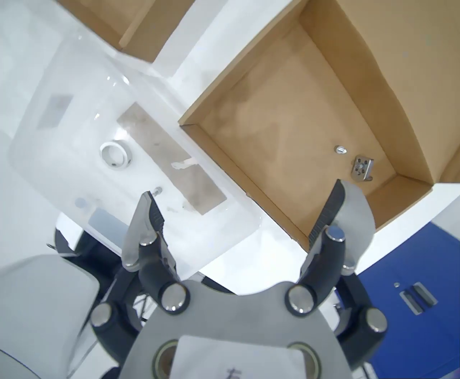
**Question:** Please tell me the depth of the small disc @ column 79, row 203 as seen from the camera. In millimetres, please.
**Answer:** 239 mm

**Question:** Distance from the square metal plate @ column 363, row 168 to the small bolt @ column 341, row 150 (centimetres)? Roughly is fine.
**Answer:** 5 cm

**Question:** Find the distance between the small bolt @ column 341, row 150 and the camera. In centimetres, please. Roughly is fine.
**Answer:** 28 cm

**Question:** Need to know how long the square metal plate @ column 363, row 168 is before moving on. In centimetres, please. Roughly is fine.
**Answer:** 4 cm

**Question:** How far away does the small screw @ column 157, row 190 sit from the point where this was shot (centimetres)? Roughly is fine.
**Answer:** 31 cm

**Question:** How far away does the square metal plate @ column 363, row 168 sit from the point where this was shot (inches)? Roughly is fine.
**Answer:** 11 in

